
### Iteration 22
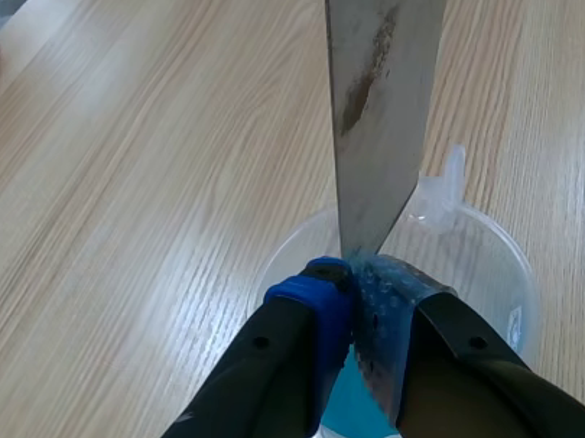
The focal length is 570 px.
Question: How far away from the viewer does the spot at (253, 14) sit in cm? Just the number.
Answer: 46.7

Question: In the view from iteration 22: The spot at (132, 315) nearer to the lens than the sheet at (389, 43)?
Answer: no


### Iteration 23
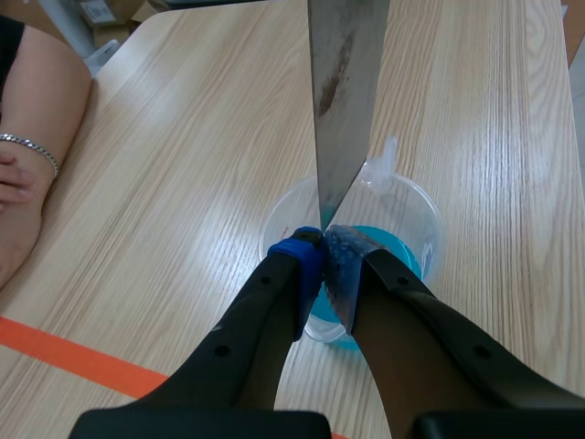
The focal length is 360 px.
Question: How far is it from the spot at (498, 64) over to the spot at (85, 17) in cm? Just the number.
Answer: 211.0

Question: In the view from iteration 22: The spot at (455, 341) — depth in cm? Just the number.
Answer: 8.5

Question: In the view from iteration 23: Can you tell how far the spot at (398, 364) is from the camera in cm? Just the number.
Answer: 8.1

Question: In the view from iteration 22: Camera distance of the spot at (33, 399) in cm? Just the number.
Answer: 29.2

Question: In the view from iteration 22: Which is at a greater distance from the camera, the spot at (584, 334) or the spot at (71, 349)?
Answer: spot at (71, 349)

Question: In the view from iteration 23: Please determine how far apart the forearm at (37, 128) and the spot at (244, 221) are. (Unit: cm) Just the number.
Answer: 27.9

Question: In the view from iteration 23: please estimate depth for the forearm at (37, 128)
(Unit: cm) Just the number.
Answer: 39.8

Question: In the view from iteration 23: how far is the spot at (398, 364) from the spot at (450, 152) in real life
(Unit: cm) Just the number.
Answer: 26.5

